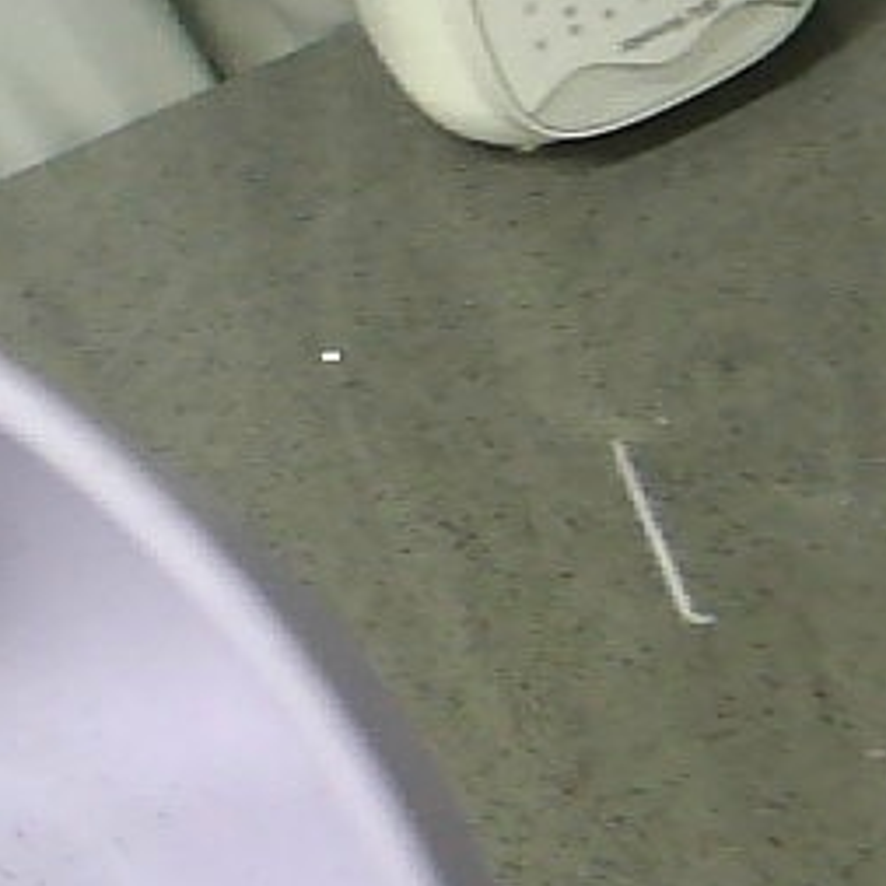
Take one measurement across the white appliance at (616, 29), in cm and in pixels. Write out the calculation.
Physical span ≈ 19.1 cm
Edge pixels: (369, 29), (793, 29)
Span in the image = 793 - 369 = 424 px
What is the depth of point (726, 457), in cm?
64.4
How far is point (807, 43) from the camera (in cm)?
78.9
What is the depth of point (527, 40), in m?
0.709
